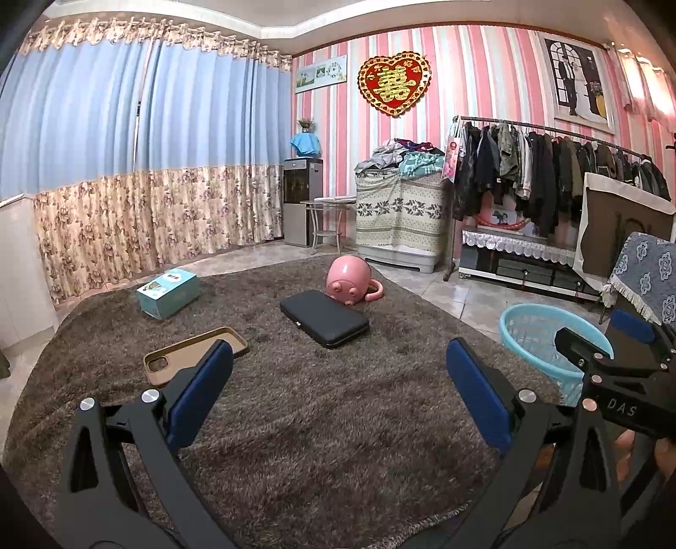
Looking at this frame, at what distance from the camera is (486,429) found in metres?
0.065

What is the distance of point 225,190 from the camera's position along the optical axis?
248.4 cm

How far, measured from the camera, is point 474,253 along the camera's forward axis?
1919 millimetres

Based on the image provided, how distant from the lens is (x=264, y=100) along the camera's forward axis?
2.513 meters

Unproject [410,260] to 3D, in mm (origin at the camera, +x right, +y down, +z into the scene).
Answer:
(615, -70, 2145)

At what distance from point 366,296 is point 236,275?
28.6 centimetres

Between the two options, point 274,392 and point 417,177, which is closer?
point 274,392

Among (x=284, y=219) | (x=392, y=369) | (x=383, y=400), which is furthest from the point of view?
(x=284, y=219)

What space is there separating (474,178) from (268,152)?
2249 millimetres

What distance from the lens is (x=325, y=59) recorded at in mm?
2457

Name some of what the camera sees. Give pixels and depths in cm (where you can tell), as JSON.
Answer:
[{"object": "water dispenser", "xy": [296, 204]}, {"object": "tan phone case", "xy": [194, 357]}, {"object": "black flat case", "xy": [323, 317], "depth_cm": 38.5}, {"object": "covered cabinet", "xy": [399, 220], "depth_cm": 209.8}, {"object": "teal box", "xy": [168, 292], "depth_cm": 37.8}, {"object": "tipped pink pig-shaped mug", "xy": [350, 284], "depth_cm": 43.7}]

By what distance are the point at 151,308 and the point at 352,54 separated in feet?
10.562

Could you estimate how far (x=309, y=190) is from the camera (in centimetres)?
280.5

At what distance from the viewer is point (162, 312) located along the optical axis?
14.41 inches

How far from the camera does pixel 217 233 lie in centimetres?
253.3

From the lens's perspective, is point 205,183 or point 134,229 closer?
point 134,229

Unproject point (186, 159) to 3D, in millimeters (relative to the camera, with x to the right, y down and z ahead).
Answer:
(-1440, -1036, 2029)

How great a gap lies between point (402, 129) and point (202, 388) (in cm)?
273.7
